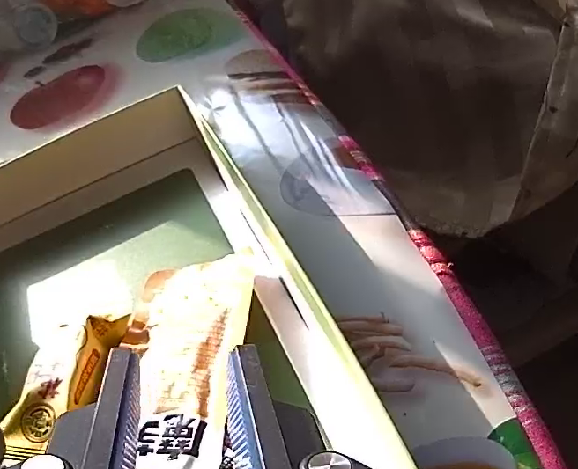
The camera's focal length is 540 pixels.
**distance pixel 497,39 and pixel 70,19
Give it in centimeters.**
They're about 41.5 cm apart.

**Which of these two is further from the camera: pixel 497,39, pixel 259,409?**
Pixel 497,39 is deeper.

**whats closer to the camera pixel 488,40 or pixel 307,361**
Pixel 307,361, by the look of it.

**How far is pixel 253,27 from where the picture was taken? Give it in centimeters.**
39.5 cm or so.

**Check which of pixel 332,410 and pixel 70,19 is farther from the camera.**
Pixel 70,19 lies farther out.

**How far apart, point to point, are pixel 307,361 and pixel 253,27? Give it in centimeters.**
About 29.1 cm.

